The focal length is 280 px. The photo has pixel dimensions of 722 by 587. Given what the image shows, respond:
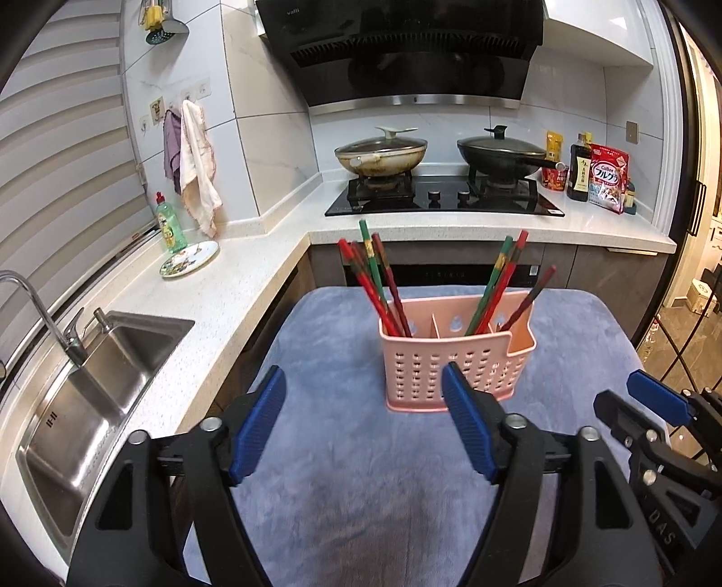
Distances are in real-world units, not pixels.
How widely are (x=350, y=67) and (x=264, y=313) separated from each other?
3.045 ft

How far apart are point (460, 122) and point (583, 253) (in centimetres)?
73.9

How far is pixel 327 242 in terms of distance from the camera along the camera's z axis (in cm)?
75.5

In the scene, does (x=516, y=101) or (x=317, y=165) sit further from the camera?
(x=317, y=165)

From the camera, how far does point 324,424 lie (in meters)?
0.34

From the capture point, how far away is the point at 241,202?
73.0 cm

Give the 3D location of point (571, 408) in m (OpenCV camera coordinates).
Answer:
(0.305, 0.168, 0.293)

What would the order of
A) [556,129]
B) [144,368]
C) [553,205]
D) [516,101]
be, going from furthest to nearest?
1. [556,129]
2. [516,101]
3. [553,205]
4. [144,368]

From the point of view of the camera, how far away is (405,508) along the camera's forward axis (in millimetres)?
240

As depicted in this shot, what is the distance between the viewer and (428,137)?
104.3 centimetres

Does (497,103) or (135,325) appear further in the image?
(497,103)

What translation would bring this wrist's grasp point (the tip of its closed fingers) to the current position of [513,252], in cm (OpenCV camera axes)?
(16.6, -7.9, 14.0)

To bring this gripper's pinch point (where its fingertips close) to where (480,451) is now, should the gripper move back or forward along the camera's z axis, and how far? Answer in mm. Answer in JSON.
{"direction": "back", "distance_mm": 61}

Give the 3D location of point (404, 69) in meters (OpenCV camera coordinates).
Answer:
(0.157, -0.828, 0.777)

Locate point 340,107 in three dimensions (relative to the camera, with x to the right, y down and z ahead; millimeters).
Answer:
(-91, -775, 971)

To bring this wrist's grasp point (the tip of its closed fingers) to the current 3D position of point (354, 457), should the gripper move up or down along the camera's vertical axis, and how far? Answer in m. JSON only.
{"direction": "down", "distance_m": 0.169}

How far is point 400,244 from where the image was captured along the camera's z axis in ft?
2.40

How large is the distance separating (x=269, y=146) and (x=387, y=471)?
2.929ft

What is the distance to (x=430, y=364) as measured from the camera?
28.4 centimetres

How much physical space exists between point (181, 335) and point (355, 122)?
1.07 m

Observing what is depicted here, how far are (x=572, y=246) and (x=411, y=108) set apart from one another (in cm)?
83.5

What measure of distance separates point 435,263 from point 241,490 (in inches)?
27.13

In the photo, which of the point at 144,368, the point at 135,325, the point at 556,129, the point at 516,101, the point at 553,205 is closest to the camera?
the point at 135,325

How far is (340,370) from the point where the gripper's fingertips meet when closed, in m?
0.30

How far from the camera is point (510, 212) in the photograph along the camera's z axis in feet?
2.34

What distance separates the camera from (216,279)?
59.8 cm

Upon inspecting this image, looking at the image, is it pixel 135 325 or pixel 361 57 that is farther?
pixel 361 57
